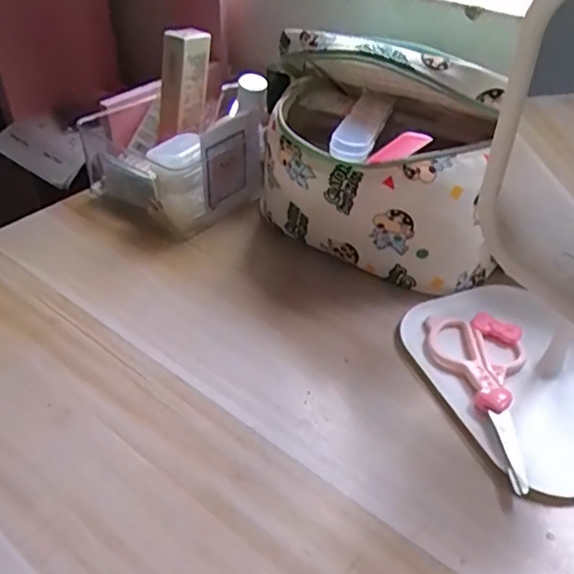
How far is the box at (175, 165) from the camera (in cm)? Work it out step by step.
Edge pixels: (83, 149), (263, 149)
Real size ~ 17.7 cm
Size in the image = 263 - 83 = 180 px
Focal length ~ 570 px
Depth = focal length * real size / size in the image = 570 * 17.7 / 180 = 56.0 cm
